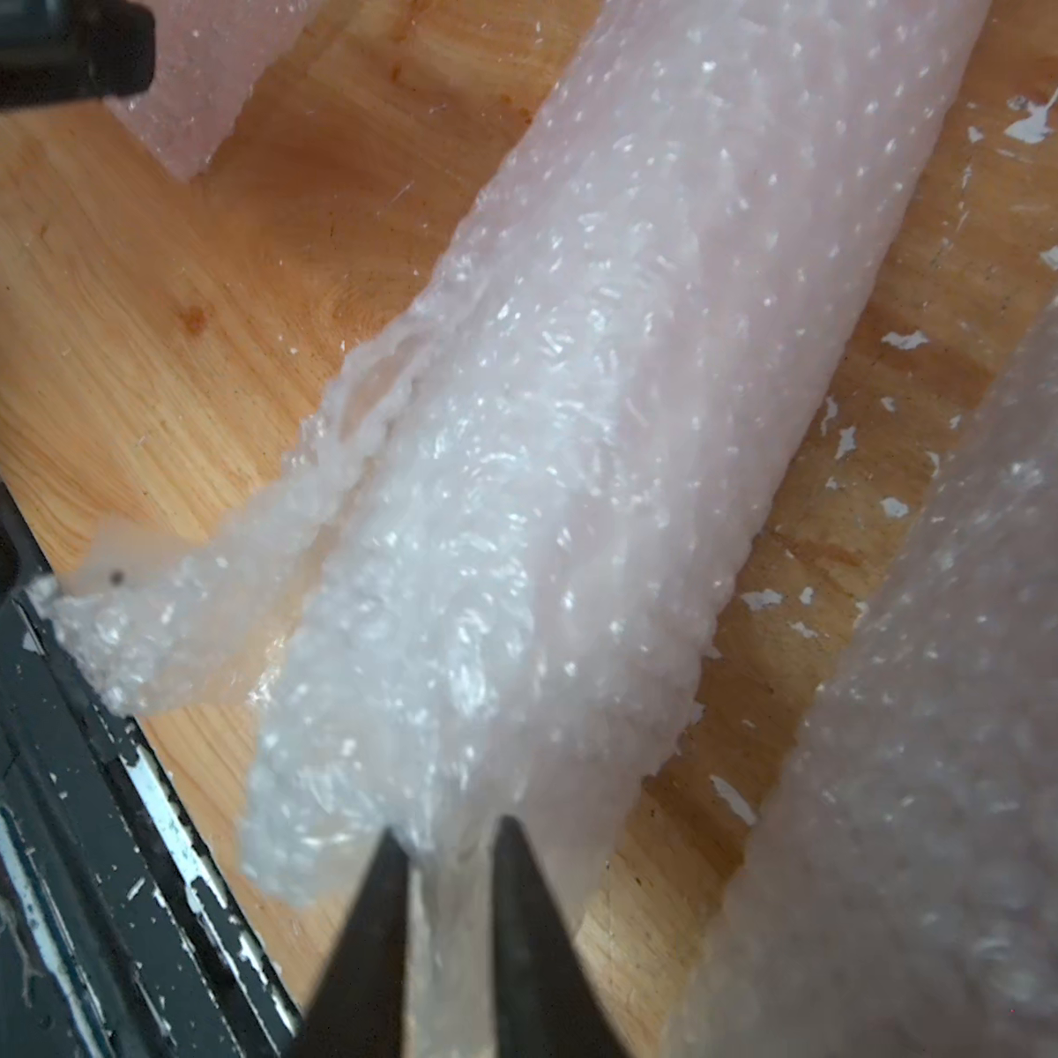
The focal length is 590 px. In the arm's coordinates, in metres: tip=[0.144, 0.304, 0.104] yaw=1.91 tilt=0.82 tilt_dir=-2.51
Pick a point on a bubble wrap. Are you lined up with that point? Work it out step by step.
Bubble wrap: pixel (221, 41)
Spot straight below the gripper: (459, 856)
Offset right in the picture ≈ -0.155 m
Offset up in the picture ≈ 0.333 m
Picture right, in the arm's axes = (cos(yaw), sin(yaw)) = (cos(1.91), sin(1.91)) = (-0.333, 0.943)
Picture up, in the arm's axes = (-sin(yaw), cos(yaw)) = (-0.943, -0.333)
Move = offset right × picture right + offset up × picture up = -0.155 × (-0.333, 0.943) + 0.333 × (-0.943, -0.333) = (-0.262, -0.257) m
Goal = tip + move = (0.144, 0.304) + (-0.262, -0.257) = (-0.118, 0.047) m
Length of the move = √((-0.262)² + (-0.257)²) = 0.367 m
Lined up (within 0.02 m)? 0.367 ≥ 0.02, so no
